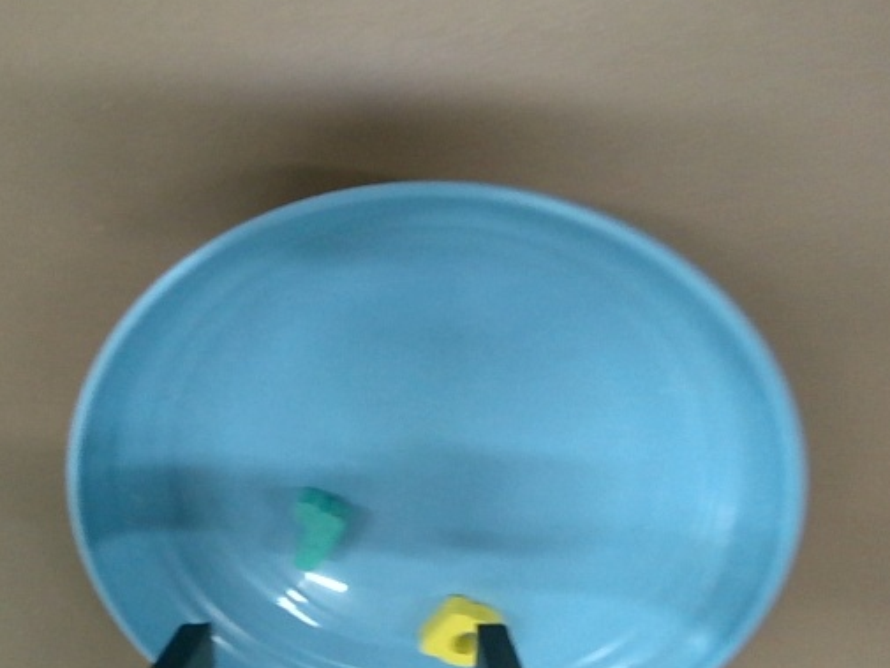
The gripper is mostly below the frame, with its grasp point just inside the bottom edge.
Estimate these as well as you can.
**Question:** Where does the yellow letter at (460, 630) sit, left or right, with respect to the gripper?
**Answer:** Right for the yellow letter at (460, 630).

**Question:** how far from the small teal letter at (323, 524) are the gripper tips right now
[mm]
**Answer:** About 48 millimetres straight-line.

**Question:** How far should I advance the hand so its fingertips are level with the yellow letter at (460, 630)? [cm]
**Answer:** Still 5.8 centimetres.

